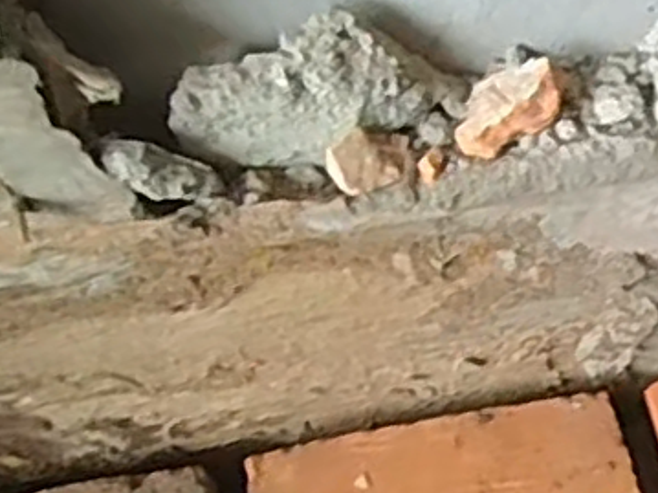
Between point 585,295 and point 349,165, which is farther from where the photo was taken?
point 585,295

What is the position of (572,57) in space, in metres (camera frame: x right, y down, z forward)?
(0.096, -0.075, 0.397)

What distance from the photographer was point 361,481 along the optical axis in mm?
509

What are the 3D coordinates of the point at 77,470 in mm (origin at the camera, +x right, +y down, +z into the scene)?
(-132, 119, 564)

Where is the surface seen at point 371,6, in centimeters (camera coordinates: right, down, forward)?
(1.5, -8.7, 37.0)

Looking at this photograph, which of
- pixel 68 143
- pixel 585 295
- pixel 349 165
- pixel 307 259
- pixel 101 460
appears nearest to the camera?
pixel 68 143

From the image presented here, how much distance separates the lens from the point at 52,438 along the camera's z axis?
537 mm

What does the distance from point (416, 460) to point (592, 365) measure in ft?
0.36

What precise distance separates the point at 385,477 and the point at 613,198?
0.614ft

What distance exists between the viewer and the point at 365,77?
1.188 feet

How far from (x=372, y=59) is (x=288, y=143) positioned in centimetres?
4.7

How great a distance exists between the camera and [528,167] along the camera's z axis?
382mm

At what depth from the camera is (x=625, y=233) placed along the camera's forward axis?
436 millimetres

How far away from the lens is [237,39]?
376 mm

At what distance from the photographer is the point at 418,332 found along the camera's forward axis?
490mm

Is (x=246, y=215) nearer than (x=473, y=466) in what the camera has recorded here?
Yes

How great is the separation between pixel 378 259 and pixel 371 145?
7.0 cm

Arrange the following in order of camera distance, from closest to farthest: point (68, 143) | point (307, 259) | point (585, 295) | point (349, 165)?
point (68, 143), point (349, 165), point (307, 259), point (585, 295)

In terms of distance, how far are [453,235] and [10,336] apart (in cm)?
19.6

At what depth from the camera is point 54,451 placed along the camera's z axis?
1.802 ft

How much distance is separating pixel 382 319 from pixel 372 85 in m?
0.15

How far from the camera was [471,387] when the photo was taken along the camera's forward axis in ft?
1.78

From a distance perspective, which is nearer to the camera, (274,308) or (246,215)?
(246,215)
